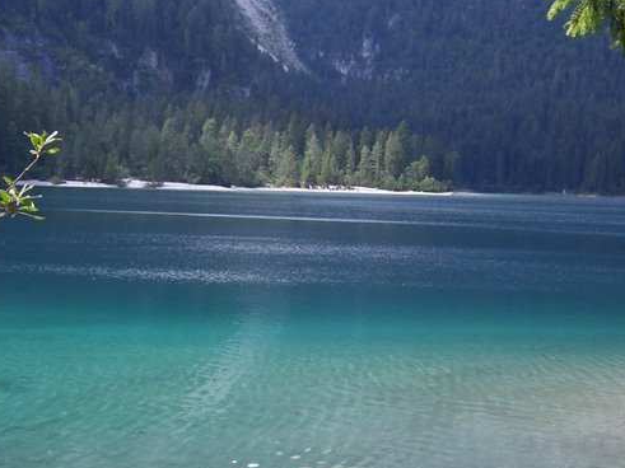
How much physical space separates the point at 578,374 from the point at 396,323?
7.72 meters

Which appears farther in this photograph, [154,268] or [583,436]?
[154,268]

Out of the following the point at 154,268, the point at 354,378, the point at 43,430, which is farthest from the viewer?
the point at 154,268

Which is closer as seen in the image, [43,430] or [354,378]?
[43,430]

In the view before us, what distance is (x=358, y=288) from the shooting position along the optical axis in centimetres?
3777

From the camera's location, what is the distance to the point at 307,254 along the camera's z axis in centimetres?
5081

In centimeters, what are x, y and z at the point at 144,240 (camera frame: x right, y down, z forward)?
(-966, 40, 5439)

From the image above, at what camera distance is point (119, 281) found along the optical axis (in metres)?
36.0

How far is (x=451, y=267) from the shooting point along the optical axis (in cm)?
4779

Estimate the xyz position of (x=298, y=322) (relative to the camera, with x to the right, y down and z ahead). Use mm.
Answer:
(-439, 2649, 28675)

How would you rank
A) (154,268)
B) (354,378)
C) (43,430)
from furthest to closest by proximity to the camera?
(154,268) > (354,378) > (43,430)

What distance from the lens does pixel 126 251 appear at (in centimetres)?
4794

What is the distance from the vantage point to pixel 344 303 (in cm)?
3338

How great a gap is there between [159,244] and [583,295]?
77.0 feet

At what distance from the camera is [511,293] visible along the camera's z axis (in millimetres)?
38642

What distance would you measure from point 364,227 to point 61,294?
47.5 metres

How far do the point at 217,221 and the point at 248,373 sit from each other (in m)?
56.0

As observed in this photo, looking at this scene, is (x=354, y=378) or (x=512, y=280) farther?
(x=512, y=280)

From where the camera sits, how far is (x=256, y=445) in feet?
49.0

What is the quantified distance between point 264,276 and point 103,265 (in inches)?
290

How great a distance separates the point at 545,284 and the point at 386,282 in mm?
7457

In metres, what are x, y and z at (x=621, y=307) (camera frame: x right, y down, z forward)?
(11.21, 2.68, 36.02)

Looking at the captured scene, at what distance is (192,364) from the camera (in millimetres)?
21536
